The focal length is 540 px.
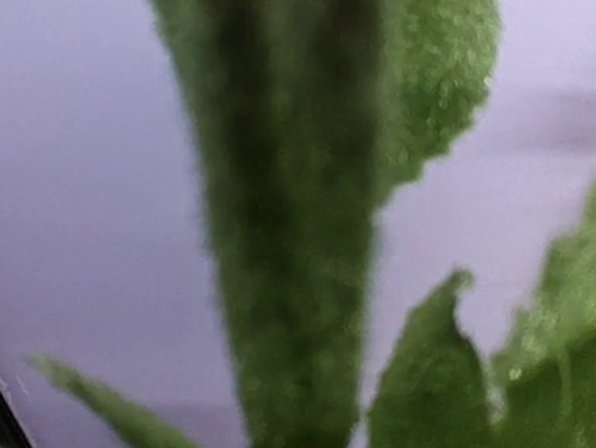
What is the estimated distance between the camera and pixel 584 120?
1.080 feet

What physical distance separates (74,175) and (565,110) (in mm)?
340

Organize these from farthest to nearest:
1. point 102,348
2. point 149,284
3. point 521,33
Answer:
1. point 102,348
2. point 149,284
3. point 521,33

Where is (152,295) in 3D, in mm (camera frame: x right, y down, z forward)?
(-113, 56, 404)

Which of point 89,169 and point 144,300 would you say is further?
point 144,300

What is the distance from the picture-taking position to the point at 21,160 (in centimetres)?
34.2

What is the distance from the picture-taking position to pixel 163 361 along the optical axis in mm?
443

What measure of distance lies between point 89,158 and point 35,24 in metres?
0.098

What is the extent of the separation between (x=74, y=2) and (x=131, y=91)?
6.8 cm

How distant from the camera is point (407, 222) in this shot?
1.214ft

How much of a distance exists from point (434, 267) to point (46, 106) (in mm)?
298

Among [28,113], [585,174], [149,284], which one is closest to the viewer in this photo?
[28,113]

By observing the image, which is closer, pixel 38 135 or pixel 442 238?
pixel 38 135

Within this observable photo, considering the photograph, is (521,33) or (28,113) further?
(28,113)

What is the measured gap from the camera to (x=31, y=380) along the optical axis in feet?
1.517

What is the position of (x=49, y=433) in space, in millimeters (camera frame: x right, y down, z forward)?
(-267, 229, 507)

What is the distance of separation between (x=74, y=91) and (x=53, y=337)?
0.230 metres

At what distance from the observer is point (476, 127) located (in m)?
0.333

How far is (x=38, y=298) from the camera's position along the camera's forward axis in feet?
1.341

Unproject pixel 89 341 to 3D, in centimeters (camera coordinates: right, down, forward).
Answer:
(-17.9, 10.3, 43.2)

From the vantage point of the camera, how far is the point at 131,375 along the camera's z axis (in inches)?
17.85

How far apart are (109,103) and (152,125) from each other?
1.23 inches

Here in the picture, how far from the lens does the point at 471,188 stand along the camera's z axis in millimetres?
356
